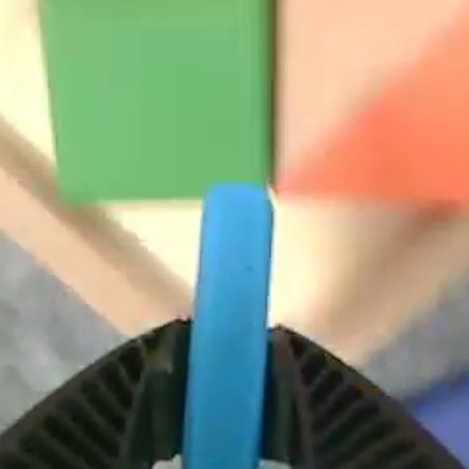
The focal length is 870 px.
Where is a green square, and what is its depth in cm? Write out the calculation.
Position in the image: (158, 72)
Endpoints: (50, 93), (270, 93)
Apparent size = 270 − 50 = 220 px
Actual size ≈ 3.6 cm
Depth = focal length × actual size / apparent size = 870 × 3.6 / 220 = 14.2 cm
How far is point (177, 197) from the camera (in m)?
0.147
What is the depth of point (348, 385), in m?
0.110
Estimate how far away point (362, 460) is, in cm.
9.8
